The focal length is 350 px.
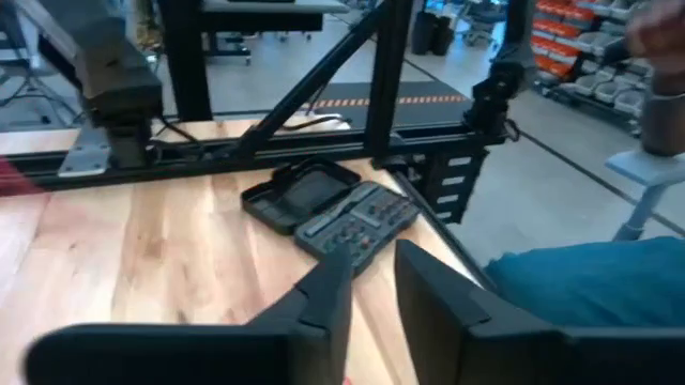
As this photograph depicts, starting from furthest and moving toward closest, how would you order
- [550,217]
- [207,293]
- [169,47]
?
[550,217], [169,47], [207,293]

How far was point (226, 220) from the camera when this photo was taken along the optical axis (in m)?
0.43

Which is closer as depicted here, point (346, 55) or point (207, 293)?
point (207, 293)

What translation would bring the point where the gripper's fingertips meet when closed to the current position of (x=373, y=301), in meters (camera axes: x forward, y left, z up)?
(0.244, -0.018, -0.088)

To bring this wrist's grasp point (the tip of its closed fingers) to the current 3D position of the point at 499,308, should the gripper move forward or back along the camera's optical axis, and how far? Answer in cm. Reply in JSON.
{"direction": "back", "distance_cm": 4.6}

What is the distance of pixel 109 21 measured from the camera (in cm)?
37.9

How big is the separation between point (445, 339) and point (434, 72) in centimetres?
384.9

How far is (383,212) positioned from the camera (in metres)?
0.44

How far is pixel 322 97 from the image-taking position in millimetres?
2796

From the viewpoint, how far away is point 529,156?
2279 mm

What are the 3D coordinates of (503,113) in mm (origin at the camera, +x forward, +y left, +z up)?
(640, -293, 153)

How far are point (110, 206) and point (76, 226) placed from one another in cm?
4.3

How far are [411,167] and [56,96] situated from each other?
2363 millimetres

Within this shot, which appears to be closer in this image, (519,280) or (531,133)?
(519,280)

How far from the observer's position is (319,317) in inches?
2.34

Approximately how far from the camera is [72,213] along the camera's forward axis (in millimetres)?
414

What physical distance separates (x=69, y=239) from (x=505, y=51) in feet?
2.23

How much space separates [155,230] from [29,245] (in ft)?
0.40

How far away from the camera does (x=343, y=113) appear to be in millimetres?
2585

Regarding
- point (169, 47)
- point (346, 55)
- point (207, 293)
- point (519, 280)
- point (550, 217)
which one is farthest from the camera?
point (550, 217)

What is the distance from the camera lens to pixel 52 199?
430 millimetres

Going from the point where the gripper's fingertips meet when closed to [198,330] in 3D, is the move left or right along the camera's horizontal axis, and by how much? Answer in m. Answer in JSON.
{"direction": "left", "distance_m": 0.025}

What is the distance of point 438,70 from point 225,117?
2.35 m

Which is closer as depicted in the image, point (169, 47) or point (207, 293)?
point (207, 293)

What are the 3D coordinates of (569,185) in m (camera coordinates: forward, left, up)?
(2.028, -1.323, 0.062)

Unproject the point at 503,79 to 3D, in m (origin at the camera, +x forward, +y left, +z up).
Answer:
(0.598, -0.274, 0.202)

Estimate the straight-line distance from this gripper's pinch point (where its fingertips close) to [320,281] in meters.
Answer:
0.04
